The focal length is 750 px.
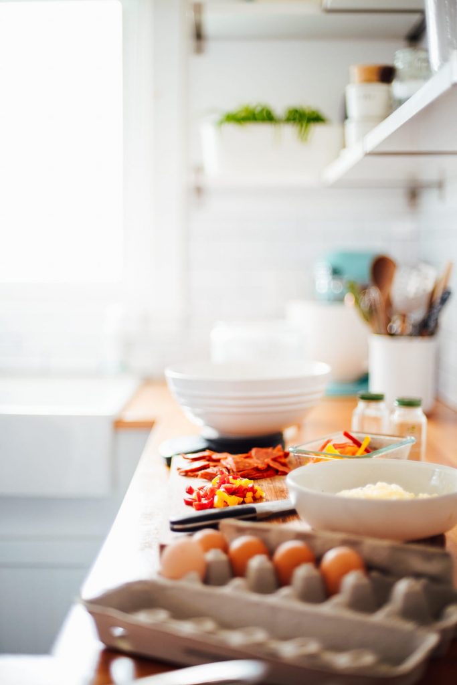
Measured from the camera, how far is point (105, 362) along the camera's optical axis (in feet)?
8.12

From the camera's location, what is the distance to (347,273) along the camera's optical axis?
2.25m

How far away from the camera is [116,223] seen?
8.26ft

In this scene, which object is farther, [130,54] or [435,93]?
[130,54]

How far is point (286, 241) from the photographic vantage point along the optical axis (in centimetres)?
245

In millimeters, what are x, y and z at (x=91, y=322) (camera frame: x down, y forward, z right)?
(-66, 2498, -458)

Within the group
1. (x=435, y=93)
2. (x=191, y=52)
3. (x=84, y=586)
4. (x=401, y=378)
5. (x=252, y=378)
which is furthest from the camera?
(x=191, y=52)

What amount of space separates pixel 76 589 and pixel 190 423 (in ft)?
2.13

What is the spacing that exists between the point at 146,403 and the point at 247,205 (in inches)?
30.1

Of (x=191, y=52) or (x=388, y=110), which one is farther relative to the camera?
(x=191, y=52)

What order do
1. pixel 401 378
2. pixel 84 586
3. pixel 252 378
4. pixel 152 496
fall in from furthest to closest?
pixel 401 378, pixel 252 378, pixel 152 496, pixel 84 586

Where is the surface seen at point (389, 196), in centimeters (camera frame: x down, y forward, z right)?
(-47, 242, 52)

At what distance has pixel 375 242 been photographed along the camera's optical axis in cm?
244

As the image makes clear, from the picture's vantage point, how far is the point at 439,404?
6.86 feet

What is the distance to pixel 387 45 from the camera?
2.38m

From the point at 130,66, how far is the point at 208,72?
251mm

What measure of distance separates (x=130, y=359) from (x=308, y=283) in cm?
64

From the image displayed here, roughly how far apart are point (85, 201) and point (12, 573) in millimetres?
1208

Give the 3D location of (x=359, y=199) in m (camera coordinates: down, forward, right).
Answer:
(-0.47, 2.43, 0.43)

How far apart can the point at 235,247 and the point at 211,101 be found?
0.48m

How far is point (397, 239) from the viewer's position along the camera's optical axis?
2.44 meters

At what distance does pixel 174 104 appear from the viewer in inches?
94.1

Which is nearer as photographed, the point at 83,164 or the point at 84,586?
the point at 84,586
